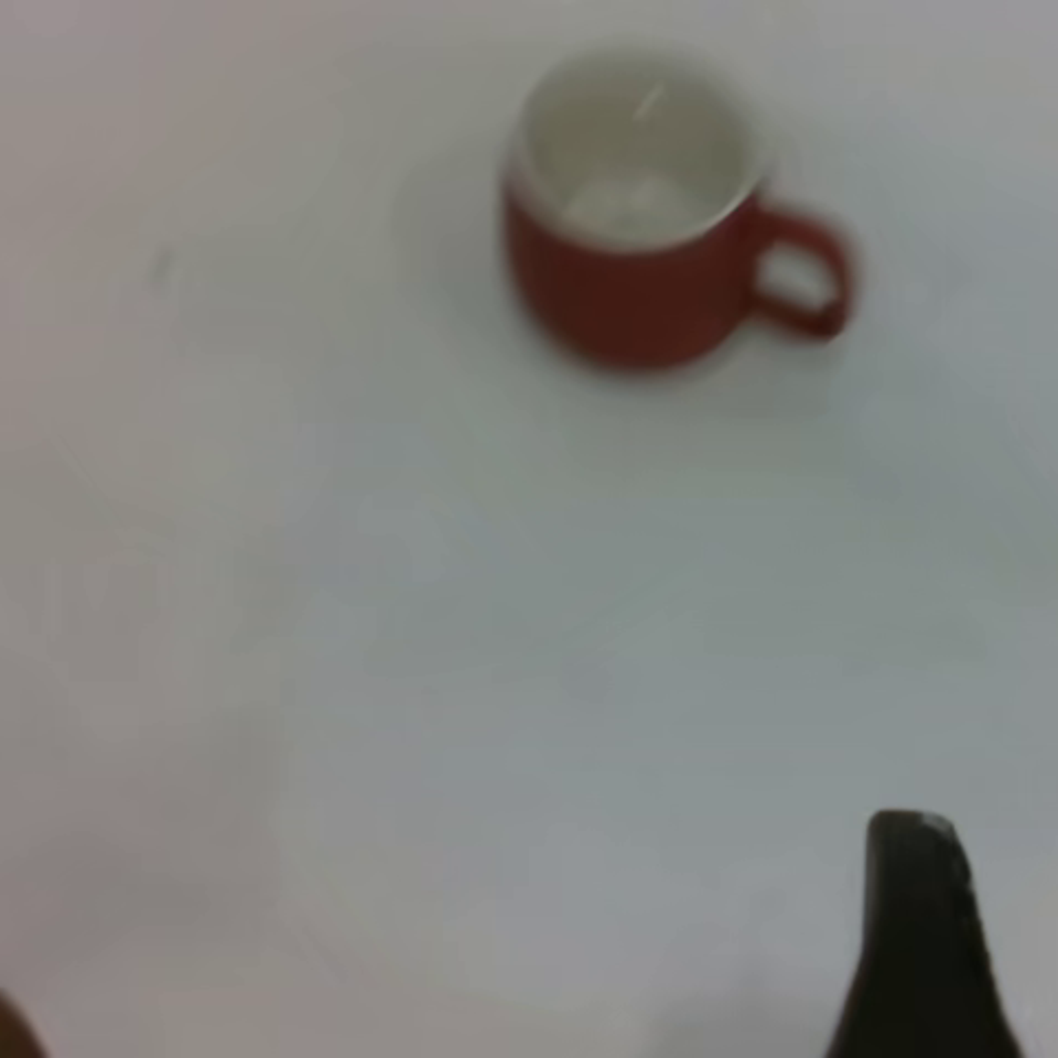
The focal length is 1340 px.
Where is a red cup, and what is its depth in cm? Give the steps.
Pixel: (622, 265)
Edges: (642, 52), (697, 358)
Size in the image = √((697 − 642)² + (358 − 52)²) = 311 px
Real size ≈ 10.4 cm
Distance = focal length × real size ÷ size in the image = 1340 × 10.4 ÷ 311 = 44.8 cm
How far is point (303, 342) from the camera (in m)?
0.49
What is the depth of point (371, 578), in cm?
45.7
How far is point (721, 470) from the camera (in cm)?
48.1
